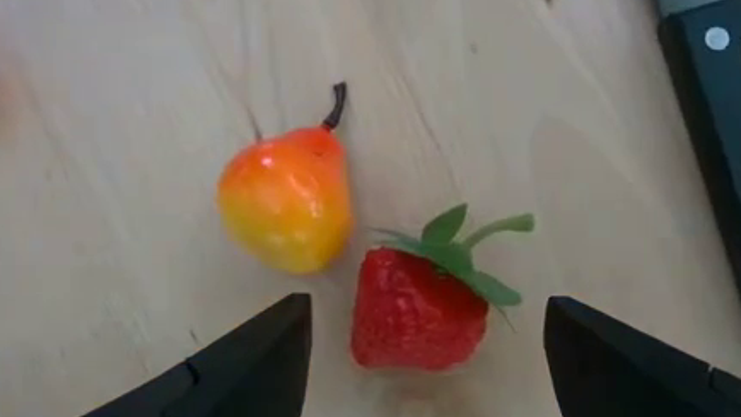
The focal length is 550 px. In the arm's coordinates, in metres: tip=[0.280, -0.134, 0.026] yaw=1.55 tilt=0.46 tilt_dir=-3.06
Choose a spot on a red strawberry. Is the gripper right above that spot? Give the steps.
Red strawberry: pixel (417, 306)
Going straight down, the gripper lands at: (424, 316)
Offset right in the picture: about -0.001 m
Offset up in the picture: about 0.002 m
Picture right, in the arm's axes = (cos(yaw), sin(yaw)) = (cos(1.55), sin(1.55)) = (0.021, 1.000)
Picture up, in the arm's axes = (-sin(yaw), cos(yaw)) = (-1.000, 0.021)
Move = offset right * picture right + offset up * picture up = -0.001 * (0.021, 1.000) + 0.002 * (-1.000, 0.021) = (-0.002, -0.001) m
Target = tip + move = (0.280, -0.134) + (-0.002, -0.001) = (0.278, -0.135) m
Distance to move = sqrt((-0.002)^2 + (-0.001)^2) = 0.002 m
Lined up (within 0.02 m)? 0.002 < 0.02, so yes
